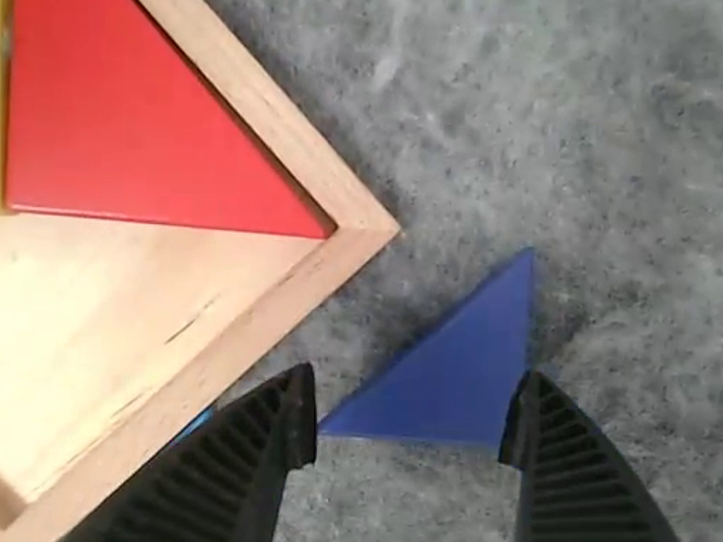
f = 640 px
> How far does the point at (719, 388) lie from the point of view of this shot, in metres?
0.166 m
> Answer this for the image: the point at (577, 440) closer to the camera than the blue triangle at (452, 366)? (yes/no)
yes
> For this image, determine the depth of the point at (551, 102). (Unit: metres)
0.156 m
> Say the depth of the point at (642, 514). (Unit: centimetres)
8.8 cm
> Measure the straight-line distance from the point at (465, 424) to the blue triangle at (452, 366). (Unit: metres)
0.014 m
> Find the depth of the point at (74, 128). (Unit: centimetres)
14.2 cm
